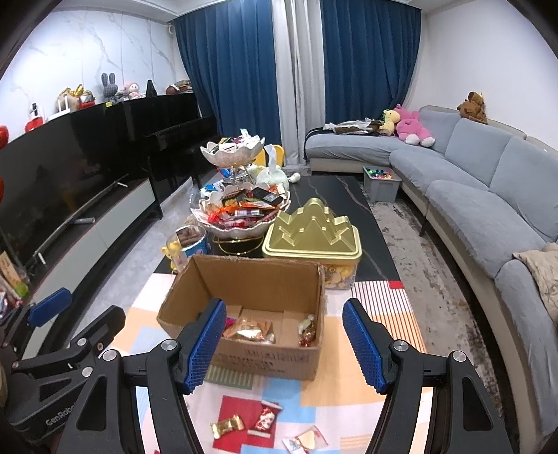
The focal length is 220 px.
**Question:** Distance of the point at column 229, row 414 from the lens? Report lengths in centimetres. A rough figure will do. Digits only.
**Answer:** 25

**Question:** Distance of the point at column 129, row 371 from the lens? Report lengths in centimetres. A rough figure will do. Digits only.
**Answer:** 6

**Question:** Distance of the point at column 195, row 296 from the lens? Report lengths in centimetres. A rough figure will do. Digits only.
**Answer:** 37

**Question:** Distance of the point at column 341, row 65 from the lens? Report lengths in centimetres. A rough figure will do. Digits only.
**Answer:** 193

